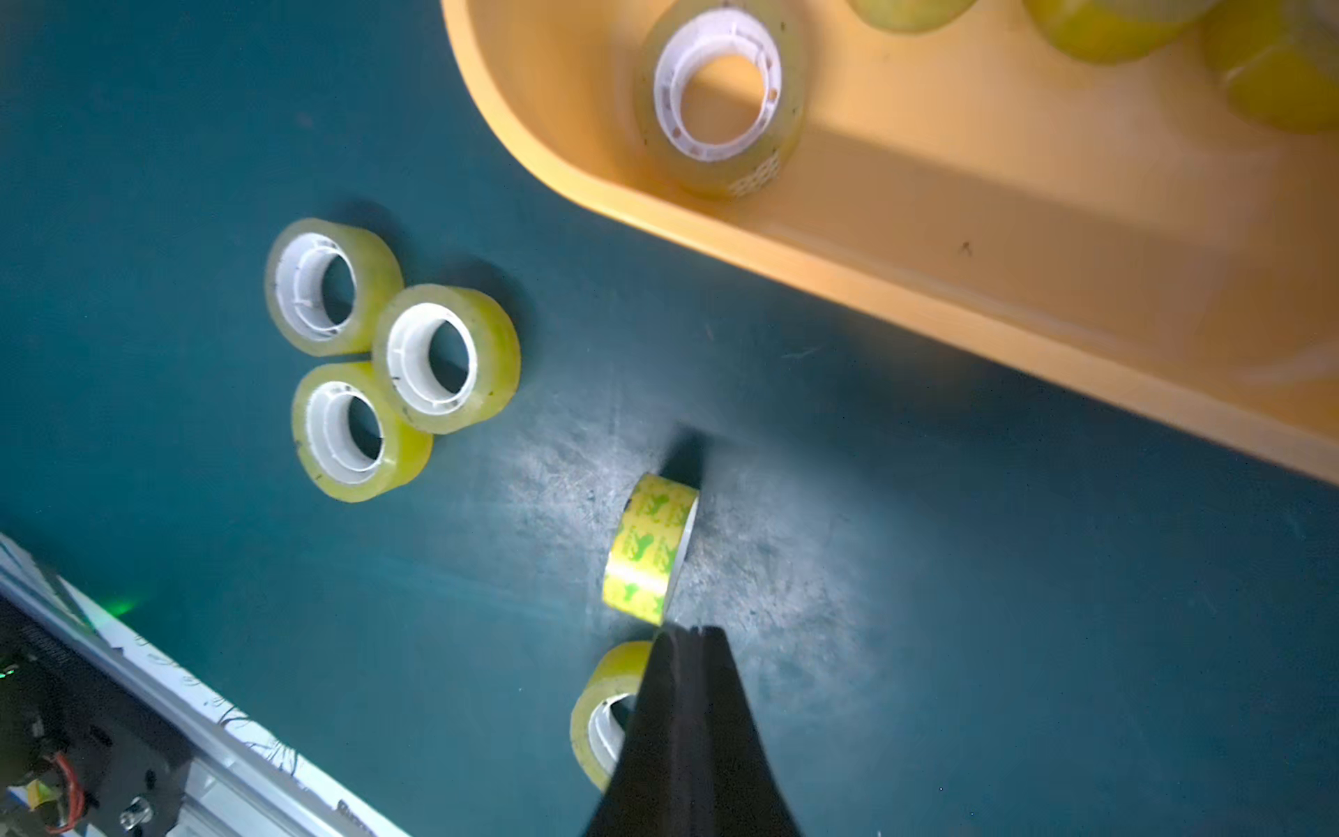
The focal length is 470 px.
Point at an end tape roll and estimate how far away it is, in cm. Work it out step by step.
Position in the image: (648, 550)
Edge pixels: (615, 536), (683, 559)
Span in the image = √((683 − 615)² + (559 − 536)²) = 72 px
Actual span ≈ 1.9 cm
Depth = focal length × actual span ÷ span in the image = 470 × 1.9 ÷ 72 = 12.4 cm
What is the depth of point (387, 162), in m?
0.172
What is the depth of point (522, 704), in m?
0.187
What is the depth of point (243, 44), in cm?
17.8
